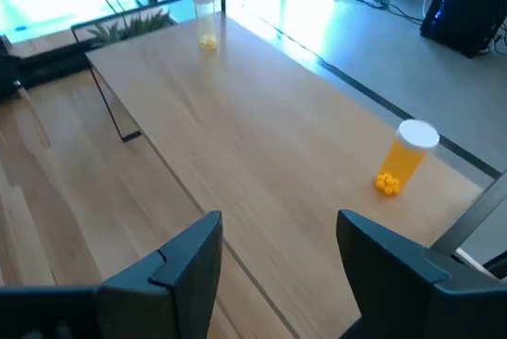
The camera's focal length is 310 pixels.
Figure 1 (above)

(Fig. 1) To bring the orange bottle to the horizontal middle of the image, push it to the left.
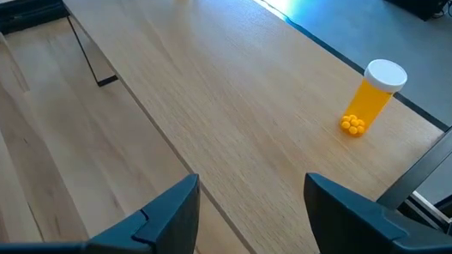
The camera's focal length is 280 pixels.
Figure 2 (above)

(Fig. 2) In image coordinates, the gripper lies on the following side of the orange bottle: left.
